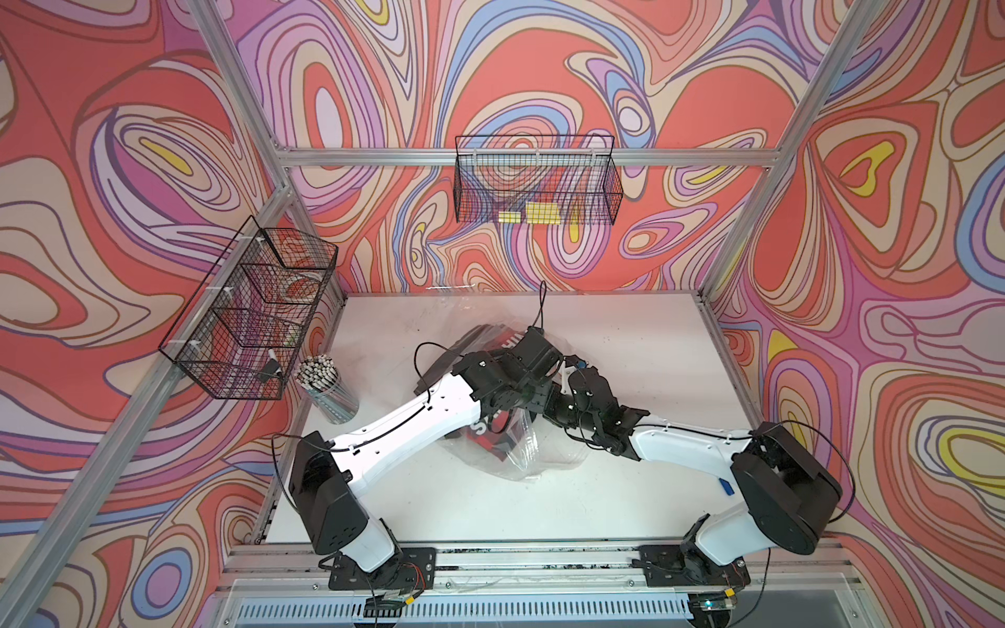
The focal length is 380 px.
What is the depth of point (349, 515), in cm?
42.2
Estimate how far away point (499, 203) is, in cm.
104.0
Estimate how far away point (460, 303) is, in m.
1.206
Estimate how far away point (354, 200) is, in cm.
101.9
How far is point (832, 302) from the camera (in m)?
0.787
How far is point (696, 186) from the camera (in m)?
1.008
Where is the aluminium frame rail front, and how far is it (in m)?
(502, 585), 0.739 m
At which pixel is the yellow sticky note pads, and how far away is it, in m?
(536, 214), 0.847 m
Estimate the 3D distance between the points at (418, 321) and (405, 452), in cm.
74.8
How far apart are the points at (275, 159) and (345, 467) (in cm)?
81.3
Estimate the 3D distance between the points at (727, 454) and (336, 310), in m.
1.152
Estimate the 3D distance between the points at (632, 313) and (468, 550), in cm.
83.2
